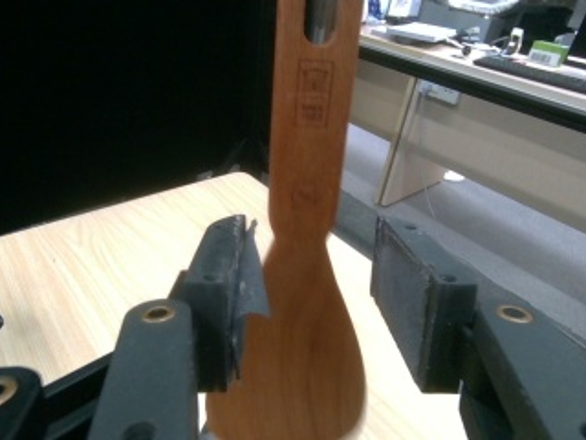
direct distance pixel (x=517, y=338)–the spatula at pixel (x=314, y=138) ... 0.07 m
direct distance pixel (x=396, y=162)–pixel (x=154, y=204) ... 1.21 m
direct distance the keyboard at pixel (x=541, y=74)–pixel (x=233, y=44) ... 0.98 m
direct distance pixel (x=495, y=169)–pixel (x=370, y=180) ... 0.65 m
